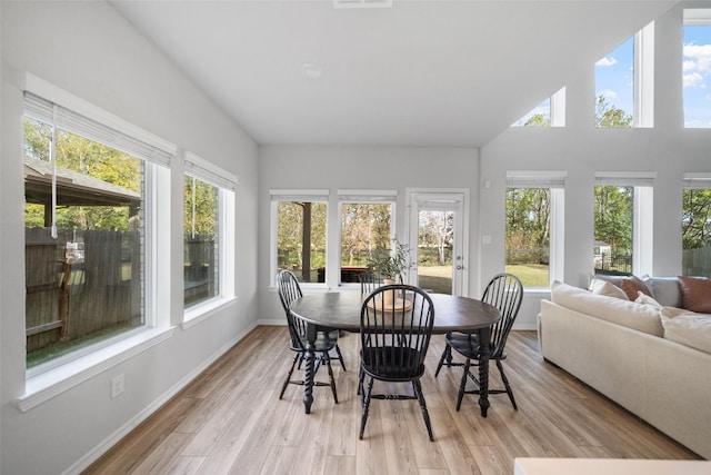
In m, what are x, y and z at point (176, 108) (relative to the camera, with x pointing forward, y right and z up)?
(2.43, -1.48, 1.06)

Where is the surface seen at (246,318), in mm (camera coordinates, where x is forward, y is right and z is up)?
(3982, -1479, -1096)

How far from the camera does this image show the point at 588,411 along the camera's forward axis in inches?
89.8

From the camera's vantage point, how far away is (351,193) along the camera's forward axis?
14.5ft

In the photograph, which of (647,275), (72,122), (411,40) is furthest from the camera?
(647,275)

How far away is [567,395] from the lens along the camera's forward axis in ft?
8.23

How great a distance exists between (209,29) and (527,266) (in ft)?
15.6

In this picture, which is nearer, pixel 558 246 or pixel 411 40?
pixel 411 40

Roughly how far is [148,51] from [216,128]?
3.36 ft

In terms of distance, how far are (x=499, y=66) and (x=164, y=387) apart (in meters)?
3.63

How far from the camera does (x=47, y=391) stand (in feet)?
4.65

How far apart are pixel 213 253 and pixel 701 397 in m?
4.12

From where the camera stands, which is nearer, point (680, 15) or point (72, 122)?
point (72, 122)

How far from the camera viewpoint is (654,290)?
12.2ft

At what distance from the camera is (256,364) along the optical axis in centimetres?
302

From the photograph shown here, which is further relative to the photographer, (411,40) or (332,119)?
(332,119)

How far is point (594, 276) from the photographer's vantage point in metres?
4.13

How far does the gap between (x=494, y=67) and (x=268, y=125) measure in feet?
8.33

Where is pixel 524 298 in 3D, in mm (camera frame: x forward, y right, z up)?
(4391, 2525, -911)

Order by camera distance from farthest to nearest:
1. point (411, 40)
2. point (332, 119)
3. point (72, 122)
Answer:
point (332, 119)
point (411, 40)
point (72, 122)

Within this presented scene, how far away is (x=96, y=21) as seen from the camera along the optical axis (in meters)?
1.70

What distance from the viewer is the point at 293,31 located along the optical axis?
6.47 feet

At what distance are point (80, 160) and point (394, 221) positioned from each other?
11.5 feet
